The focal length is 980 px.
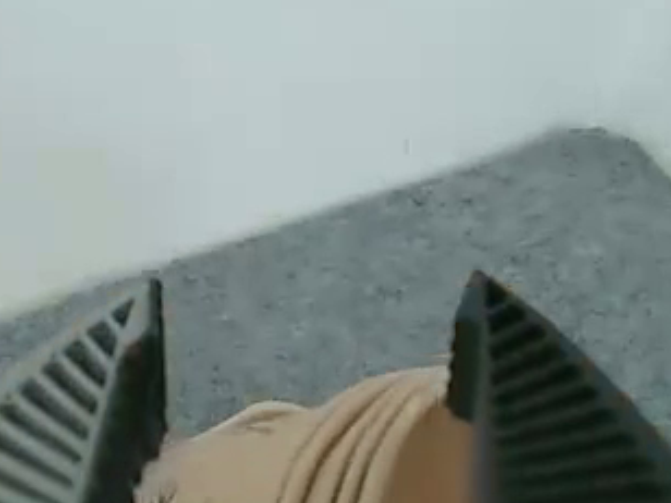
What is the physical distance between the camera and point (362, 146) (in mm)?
589

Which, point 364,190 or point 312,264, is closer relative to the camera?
point 312,264

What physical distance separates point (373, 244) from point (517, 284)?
87 mm

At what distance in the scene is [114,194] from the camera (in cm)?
48.3

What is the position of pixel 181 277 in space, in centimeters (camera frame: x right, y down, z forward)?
(-8.5, 1.5, 54.1)

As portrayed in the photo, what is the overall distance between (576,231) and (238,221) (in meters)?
0.226

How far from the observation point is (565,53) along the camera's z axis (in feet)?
2.195

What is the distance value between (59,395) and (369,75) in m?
0.461

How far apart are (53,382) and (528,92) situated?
0.596 meters

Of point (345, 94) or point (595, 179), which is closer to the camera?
point (345, 94)

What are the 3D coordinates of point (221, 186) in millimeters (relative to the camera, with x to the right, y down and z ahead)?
(-62, -35, 530)

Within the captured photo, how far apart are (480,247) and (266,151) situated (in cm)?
15.8

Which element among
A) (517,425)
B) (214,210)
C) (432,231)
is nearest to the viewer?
(517,425)

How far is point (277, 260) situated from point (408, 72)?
0.437 ft

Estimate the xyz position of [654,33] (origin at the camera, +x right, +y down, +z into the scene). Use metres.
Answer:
(0.216, -0.148, 0.680)

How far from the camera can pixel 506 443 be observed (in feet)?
0.336

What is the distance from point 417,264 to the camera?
1.940 ft

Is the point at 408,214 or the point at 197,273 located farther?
the point at 408,214

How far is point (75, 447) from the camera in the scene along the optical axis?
0.324ft

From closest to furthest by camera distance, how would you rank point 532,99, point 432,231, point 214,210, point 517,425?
point 517,425
point 214,210
point 432,231
point 532,99

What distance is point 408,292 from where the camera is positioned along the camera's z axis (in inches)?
22.51

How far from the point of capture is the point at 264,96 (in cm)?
50.7

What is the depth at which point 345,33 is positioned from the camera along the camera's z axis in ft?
1.689
